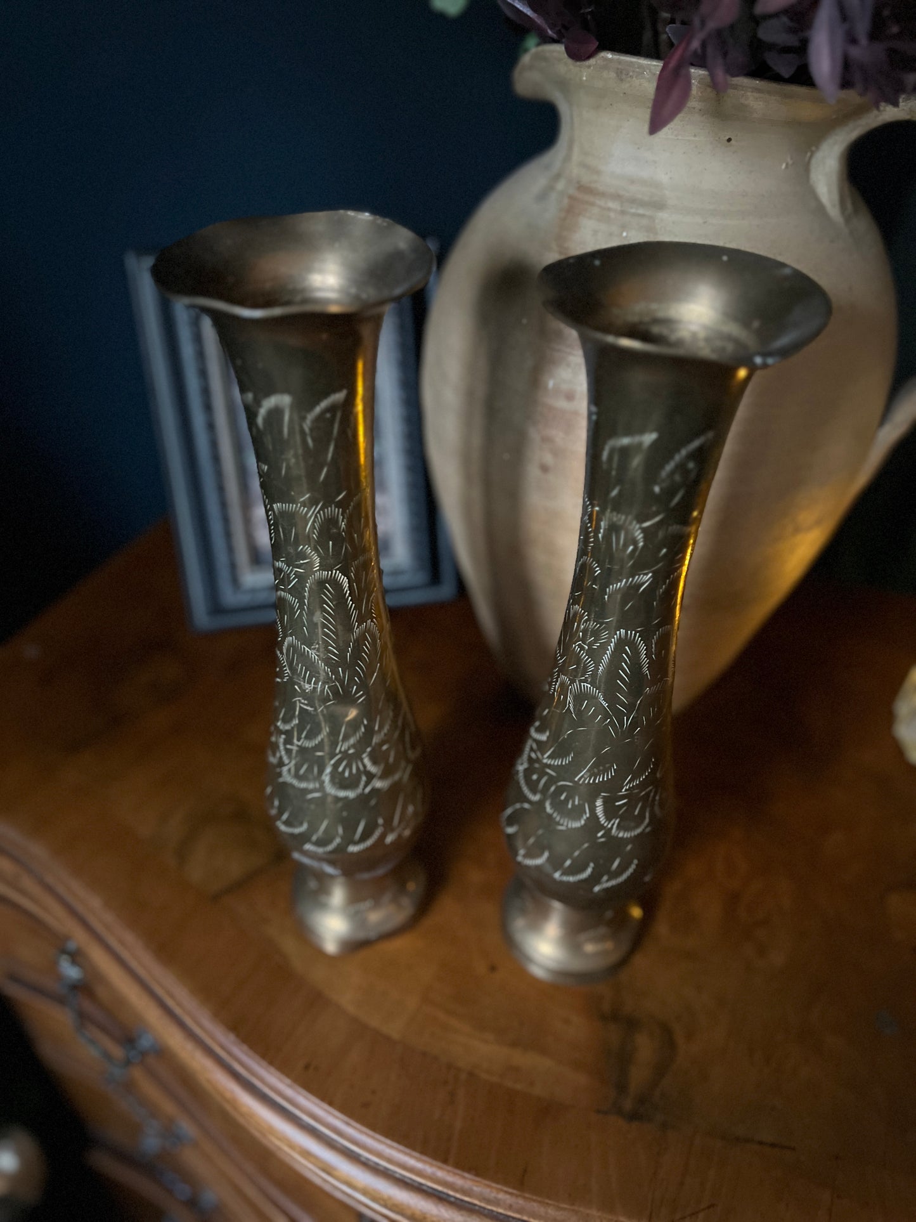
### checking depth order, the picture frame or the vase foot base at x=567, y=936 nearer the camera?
the vase foot base

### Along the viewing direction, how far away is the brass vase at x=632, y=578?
~31.4 centimeters

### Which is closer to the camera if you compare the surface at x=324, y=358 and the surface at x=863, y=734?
the surface at x=324, y=358

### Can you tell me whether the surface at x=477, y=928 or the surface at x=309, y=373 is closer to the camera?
the surface at x=309, y=373

